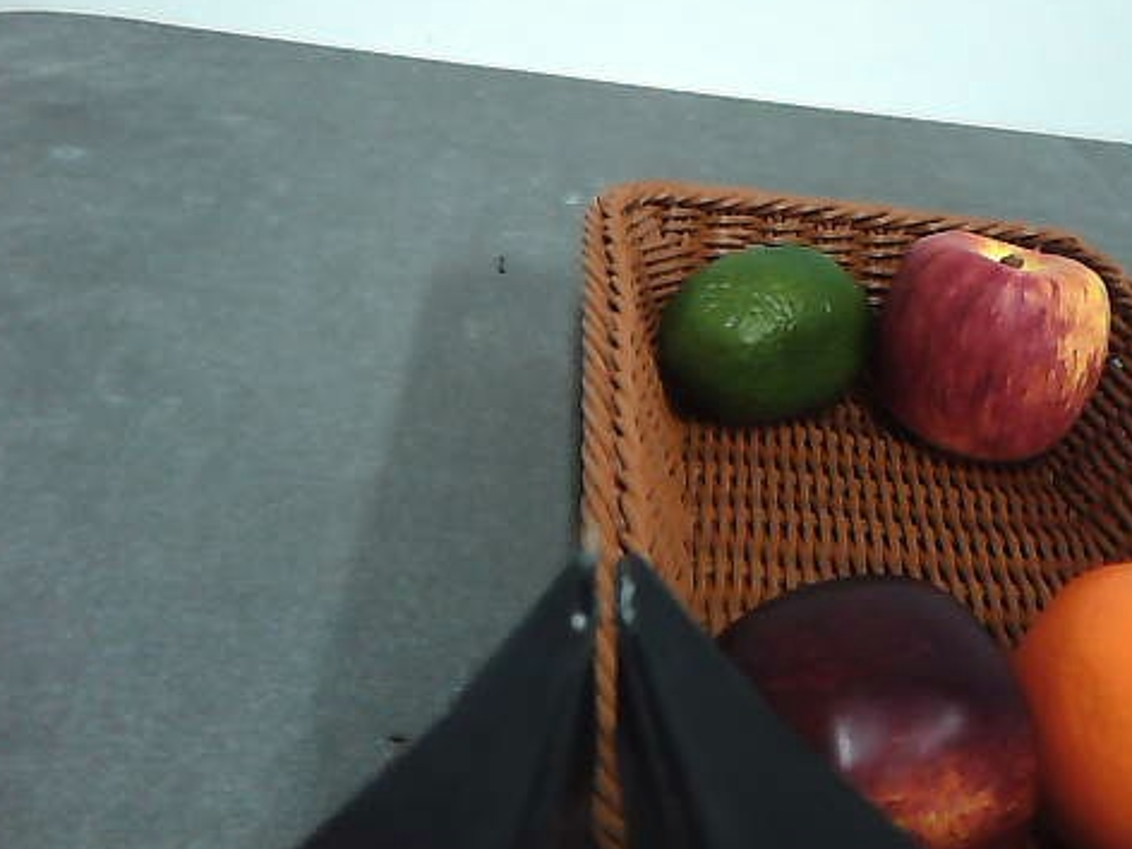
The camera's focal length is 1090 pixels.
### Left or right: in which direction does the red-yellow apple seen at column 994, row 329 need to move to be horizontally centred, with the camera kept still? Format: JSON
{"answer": "left"}

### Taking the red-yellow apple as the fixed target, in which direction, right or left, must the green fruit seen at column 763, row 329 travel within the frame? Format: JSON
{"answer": "right"}

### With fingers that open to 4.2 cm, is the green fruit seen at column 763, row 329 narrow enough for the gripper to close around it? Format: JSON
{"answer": false}

